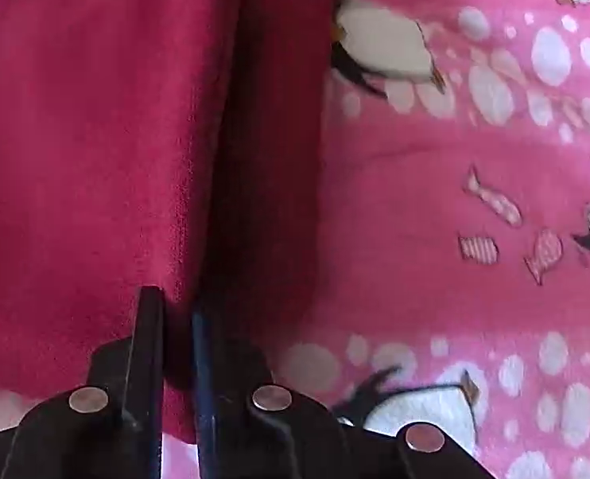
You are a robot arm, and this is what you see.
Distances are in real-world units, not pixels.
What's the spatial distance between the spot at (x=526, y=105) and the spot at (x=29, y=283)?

~20.0 centimetres.

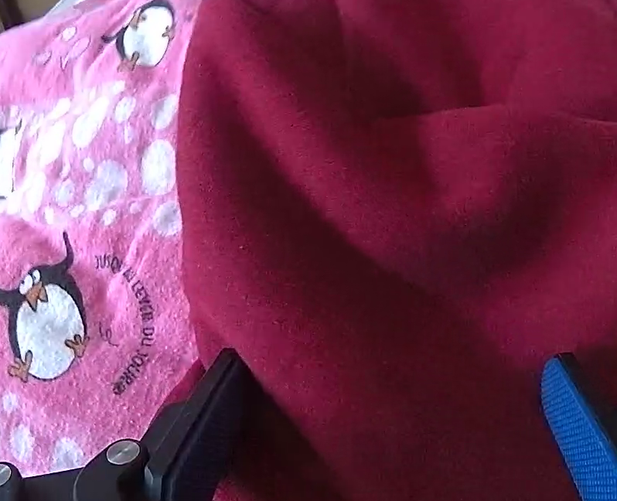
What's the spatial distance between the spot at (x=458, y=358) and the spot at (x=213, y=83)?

~9.9 centimetres.

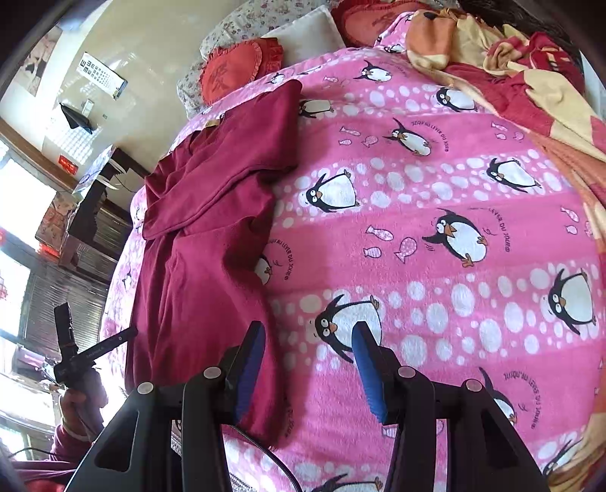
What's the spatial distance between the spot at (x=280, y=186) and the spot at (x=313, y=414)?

~23.9 centimetres.

